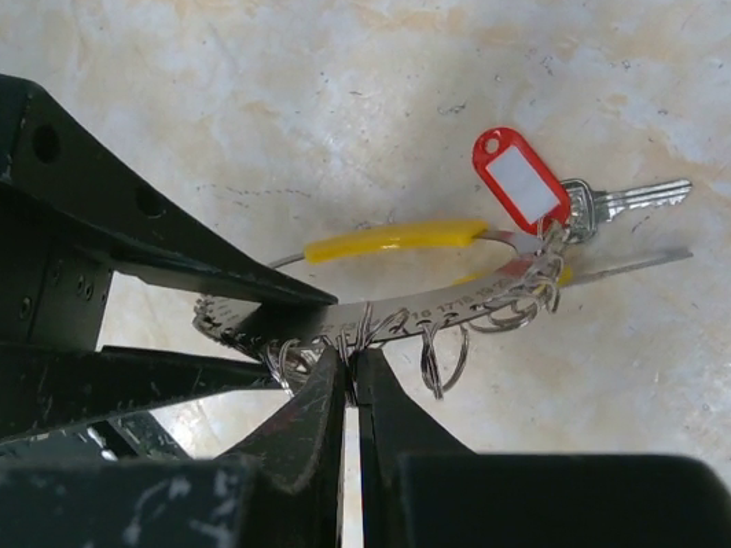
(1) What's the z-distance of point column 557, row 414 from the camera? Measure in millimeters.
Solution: 215
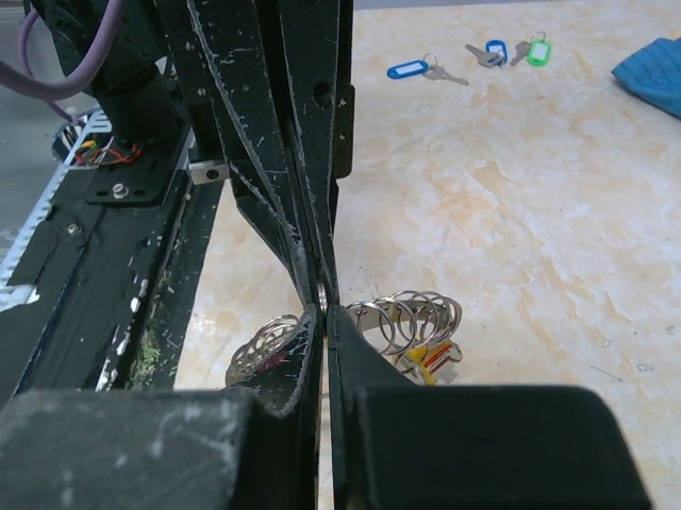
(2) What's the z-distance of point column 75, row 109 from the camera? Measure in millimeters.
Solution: 462
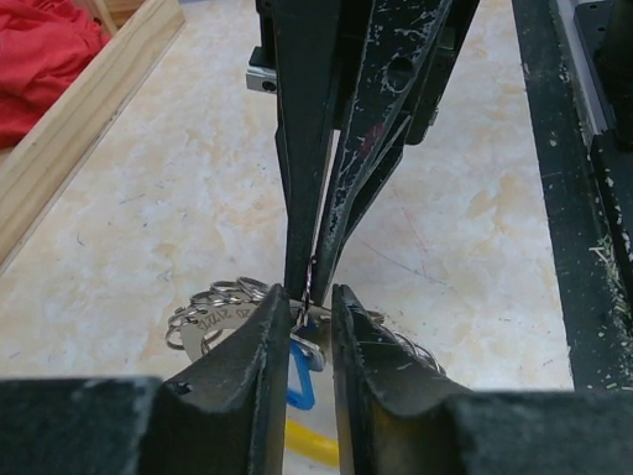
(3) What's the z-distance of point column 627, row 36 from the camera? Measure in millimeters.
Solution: 362
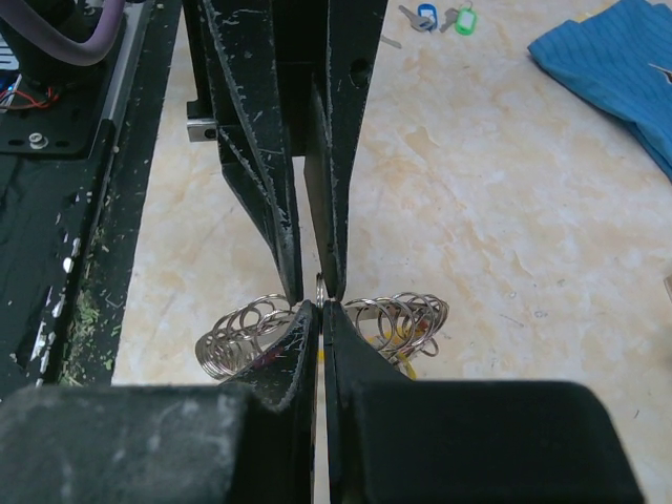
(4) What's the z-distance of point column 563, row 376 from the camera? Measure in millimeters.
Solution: 297
